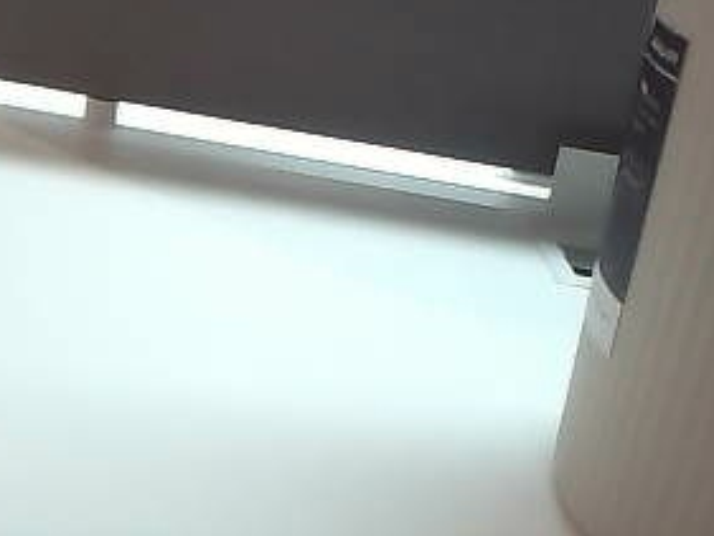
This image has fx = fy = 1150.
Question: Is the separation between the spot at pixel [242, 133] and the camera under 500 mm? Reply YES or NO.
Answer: NO

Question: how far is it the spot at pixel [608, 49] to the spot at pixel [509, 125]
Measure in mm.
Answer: 83 mm

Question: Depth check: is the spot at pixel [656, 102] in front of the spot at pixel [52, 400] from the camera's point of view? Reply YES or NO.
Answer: YES

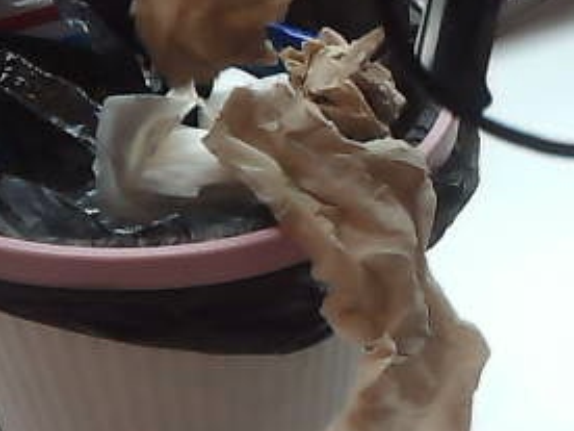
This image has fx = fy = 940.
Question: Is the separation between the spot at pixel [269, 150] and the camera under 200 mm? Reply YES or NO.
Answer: NO

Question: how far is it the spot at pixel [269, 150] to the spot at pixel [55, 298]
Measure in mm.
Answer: 84 mm

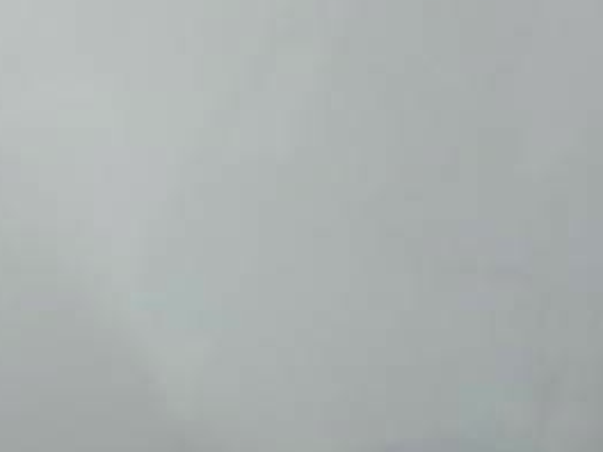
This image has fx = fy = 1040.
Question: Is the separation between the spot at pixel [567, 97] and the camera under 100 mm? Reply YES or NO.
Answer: NO

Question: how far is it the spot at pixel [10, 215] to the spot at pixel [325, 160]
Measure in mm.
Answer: 50 mm

